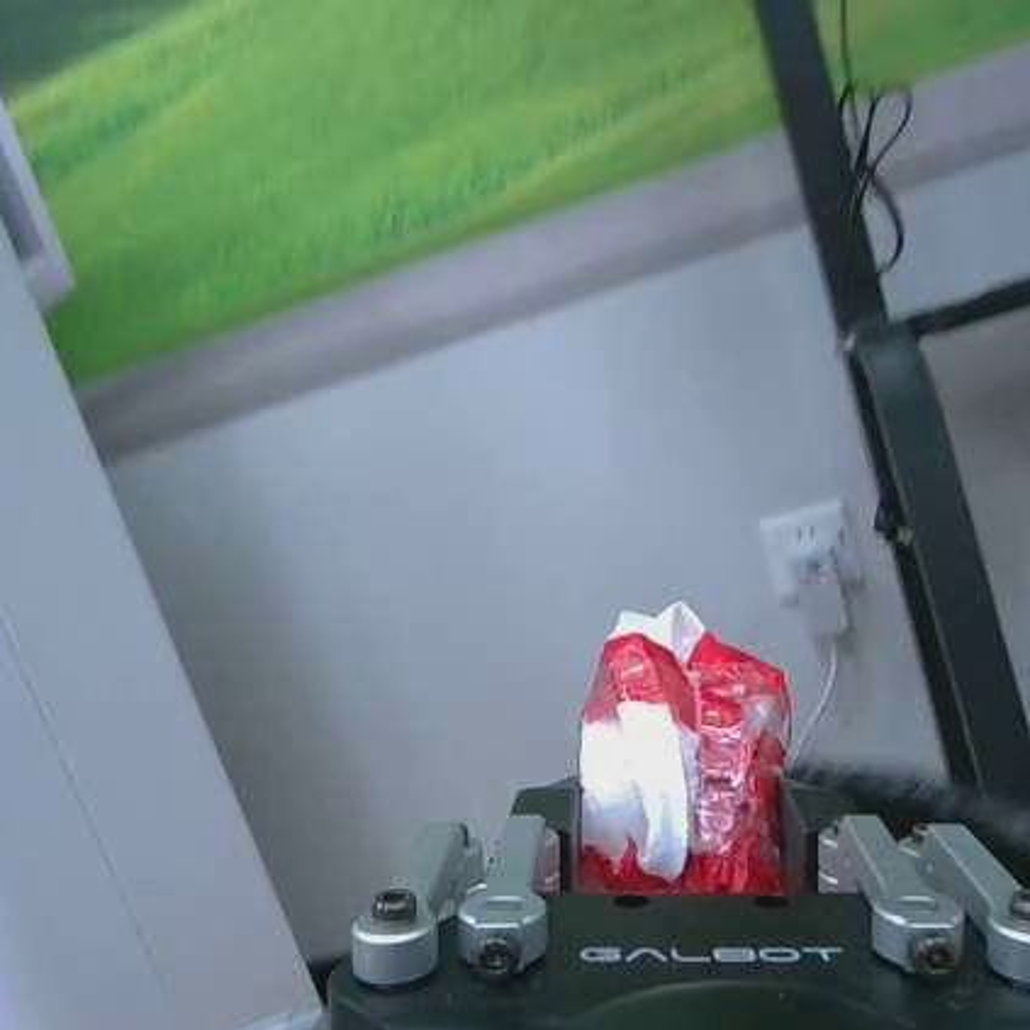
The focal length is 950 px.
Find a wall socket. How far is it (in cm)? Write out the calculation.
Position in the image: (802, 534)
Opposite edges: (768, 563), (851, 541)
Apparent span = sqrt((851 - 768)^2 + (563 - 541)^2) = 86 px
Actual span ≈ 8.2 cm
Depth = focal length * actual span / apparent span = 950 * 8.2 / 86 = 90.6 cm
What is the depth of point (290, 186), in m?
0.92
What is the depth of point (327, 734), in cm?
106.7
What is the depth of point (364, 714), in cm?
105.4
